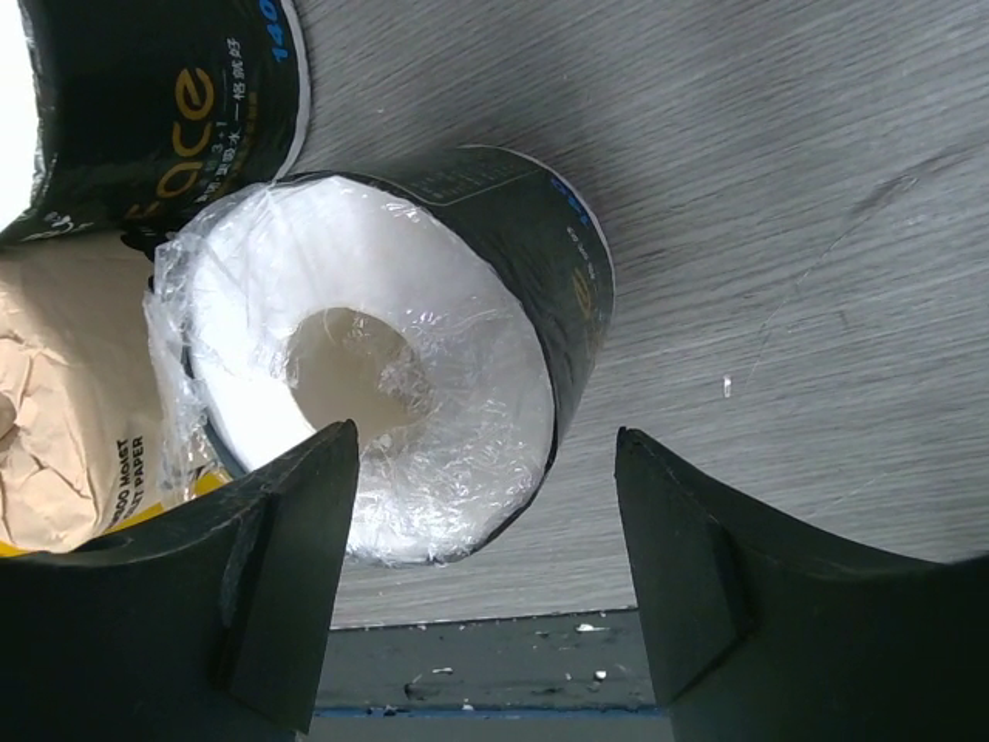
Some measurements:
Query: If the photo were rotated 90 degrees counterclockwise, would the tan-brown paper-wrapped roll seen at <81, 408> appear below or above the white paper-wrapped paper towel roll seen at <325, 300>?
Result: below
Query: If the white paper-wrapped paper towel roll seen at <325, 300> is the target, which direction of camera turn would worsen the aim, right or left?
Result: right
